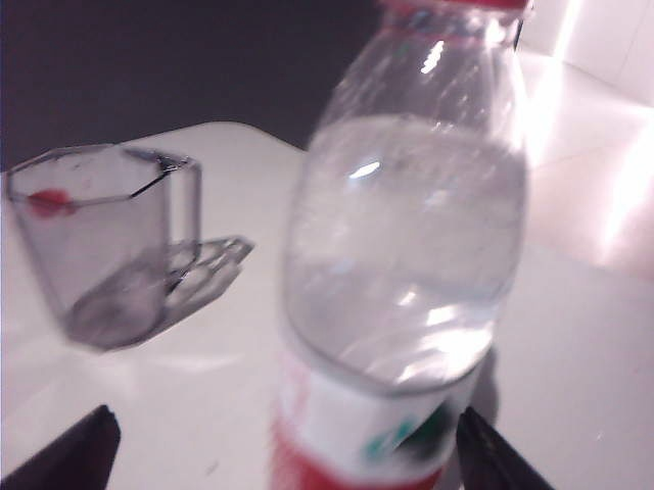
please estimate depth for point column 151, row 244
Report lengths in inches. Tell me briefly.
In camera coordinates, point column 151, row 244 has a depth of 11 in.
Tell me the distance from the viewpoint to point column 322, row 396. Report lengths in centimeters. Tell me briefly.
Point column 322, row 396 lies at roughly 12 cm from the camera.
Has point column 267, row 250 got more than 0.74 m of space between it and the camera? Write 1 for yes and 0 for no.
0
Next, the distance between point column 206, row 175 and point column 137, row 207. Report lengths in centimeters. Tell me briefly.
From point column 206, row 175 to point column 137, row 207 it is 26 cm.
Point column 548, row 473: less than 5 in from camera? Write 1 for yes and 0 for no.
0
